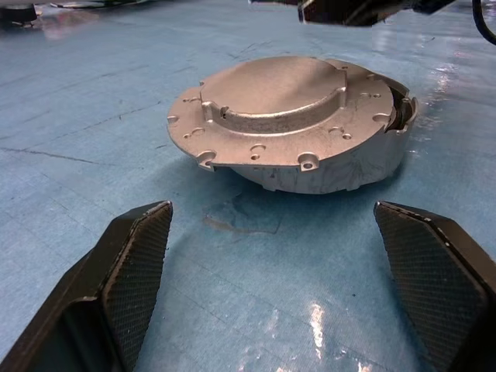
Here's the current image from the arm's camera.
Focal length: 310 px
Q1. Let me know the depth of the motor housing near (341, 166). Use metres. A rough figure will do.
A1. 0.11

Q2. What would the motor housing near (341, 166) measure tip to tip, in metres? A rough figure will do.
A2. 0.10

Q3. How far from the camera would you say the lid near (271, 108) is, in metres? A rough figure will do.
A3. 0.11

